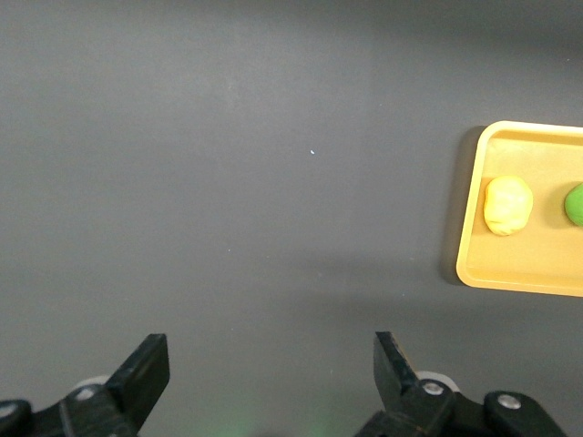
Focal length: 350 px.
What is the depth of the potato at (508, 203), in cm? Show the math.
Physical span ~ 9.0 cm
Edge pixels: (508, 176), (508, 235)
Span in pixels = 235 - 176 = 59 px
Depth = focal length * physical span / span in pixels = 350 * 9.0 / 59 = 53.4 cm
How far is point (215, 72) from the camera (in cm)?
55.1
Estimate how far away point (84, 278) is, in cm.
62.2
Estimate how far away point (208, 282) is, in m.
0.617
